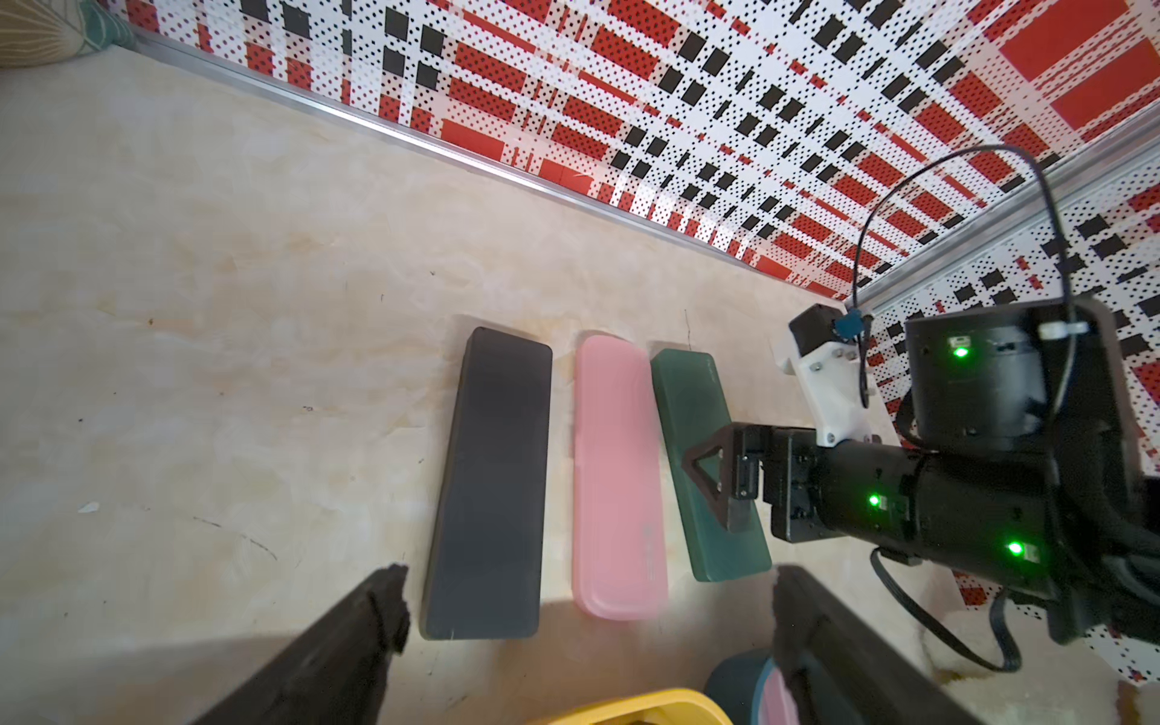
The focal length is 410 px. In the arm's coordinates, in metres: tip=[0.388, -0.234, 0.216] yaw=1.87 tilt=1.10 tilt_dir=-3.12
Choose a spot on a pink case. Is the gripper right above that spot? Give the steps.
Pink case: at (618, 530)
Going straight down, the gripper lands at: (440, 614)
Offset right in the picture ≈ 0.123 m
Offset up in the picture ≈ 0.053 m
Picture right, in the arm's axes = (cos(yaw), sin(yaw)) = (cos(1.87), sin(1.87)) = (-0.295, 0.956)
Picture up, in the arm's axes = (-sin(yaw), cos(yaw)) = (-0.956, -0.295)
Move = offset right × picture right + offset up × picture up = 0.123 × (-0.295, 0.956) + 0.053 × (-0.956, -0.295) = (-0.087, 0.102) m
New position = tip + move = (0.388, -0.234) + (-0.087, 0.102) = (0.301, -0.132) m
Length of the move = √((-0.087)² + 0.102²) = 0.134 m
Lined up (within 0.02 m)? 0.134 ≥ 0.02, so no
